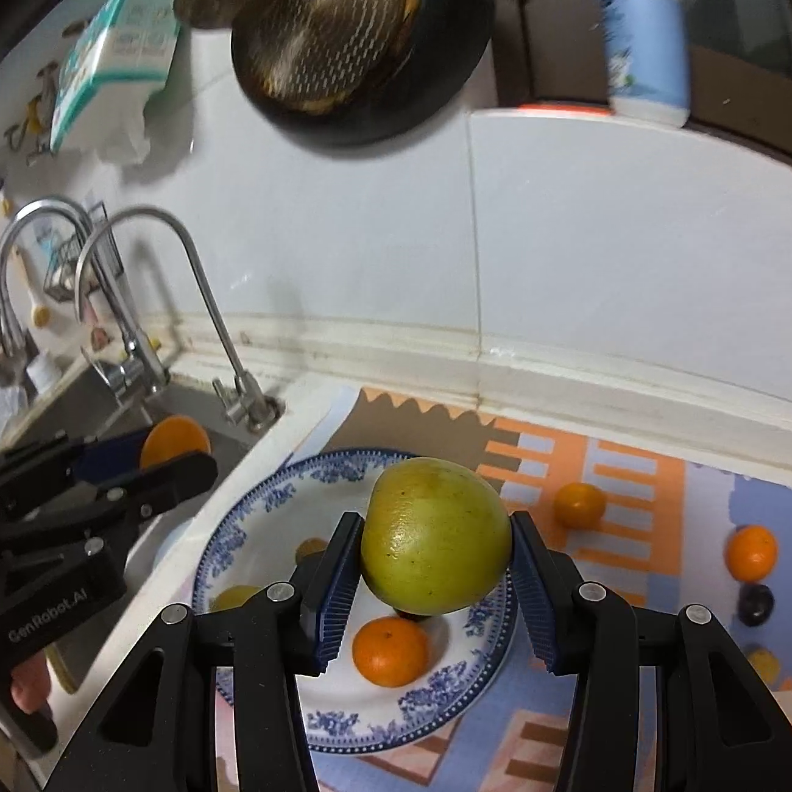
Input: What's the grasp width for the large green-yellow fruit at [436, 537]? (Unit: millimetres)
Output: Best guess: 42 millimetres.
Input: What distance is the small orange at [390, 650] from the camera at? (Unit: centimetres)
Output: Close to 15.6 centimetres.
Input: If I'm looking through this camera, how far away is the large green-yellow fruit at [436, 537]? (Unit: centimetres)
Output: Roughly 9.2 centimetres from the viewpoint.
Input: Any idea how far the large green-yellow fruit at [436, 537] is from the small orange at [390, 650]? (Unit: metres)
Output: ~0.107 metres
